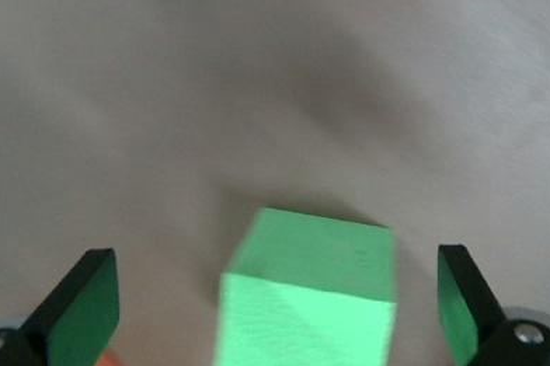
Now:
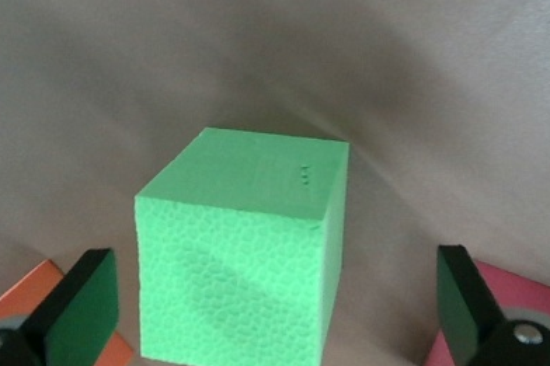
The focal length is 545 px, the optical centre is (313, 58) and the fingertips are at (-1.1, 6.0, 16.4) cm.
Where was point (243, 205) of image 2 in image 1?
[318, 285]
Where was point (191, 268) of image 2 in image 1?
[273, 339]
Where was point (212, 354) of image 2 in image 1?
out of view
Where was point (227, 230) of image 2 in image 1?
[306, 307]
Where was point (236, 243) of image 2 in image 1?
[313, 318]
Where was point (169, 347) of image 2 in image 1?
out of view
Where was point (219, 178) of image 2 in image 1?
[292, 259]
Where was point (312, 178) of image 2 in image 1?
[369, 262]
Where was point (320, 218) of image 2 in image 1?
[385, 299]
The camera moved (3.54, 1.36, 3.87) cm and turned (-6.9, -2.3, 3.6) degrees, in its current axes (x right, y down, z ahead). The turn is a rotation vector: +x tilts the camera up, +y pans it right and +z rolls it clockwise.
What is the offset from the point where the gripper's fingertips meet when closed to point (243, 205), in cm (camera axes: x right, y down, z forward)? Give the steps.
Same point in image 1: (318, 285)
Lens distortion: small
Without the rotation = (318, 285) rotated by (6.9, 2.3, -3.6) degrees = (351, 210)
Shift in x = 351 - 243 = 108 px
Pixels from centre = 351 - 313 = 38 px
Depth = (focal length × move right - pixels from centre × move ahead) / shift = (545 × 3.54 - 38 × 3.87) / 108 = (1929.3 - 147.06) / 108 = 1782.24 / 108 = 16.5 cm
Right of the camera = (x - centre x) × depth / focal length = (243 - 313) × 16.5 / 545 = -2.1 cm
Down from the camera = (y - centre y) × depth / focal length = (205 - 58) × 16.5 / 545 = 4.5 cm
From the fingertips = (right, down, depth) - fingertips = (-2.1, 4.5, 16.5) - (-1.1, 6.0, 16.4) = (-1.0, -1.5, 0.1) cm
Between the fingers? maybe
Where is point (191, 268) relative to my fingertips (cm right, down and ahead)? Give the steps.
Same point in image 1: (273, 339)
Lens distortion: small
Without the rotation = (273, 339) rotated by (6.9, 2.3, -3.6) degrees = (311, 261)
Shift in x = 311 - 191 = 120 px
Pixels from centre = 311 - 313 = -2 px
Depth = (focal length × move right - pixels from centre × move ahead) / shift = (545 × 3.54 - (-2) × 3.87) / 120 = (1929.3 - (-7.74)) / 120 = 1937.04 / 120 = 16.1 cm
Right of the camera = (x - centre x) × depth / focal length = (191 - 313) × 16.1 / 545 = -3.6 cm
Down from the camera = (y - centre y) × depth / focal length = (268 - 58) × 16.1 / 545 = 6.2 cm
From the fingertips = (right, down, depth) - fingertips = (-3.6, 6.2, 16.1) - (-1.1, 6.0, 16.4) = (-2.5, 0.2, -0.3) cm
Between the fingers? maybe
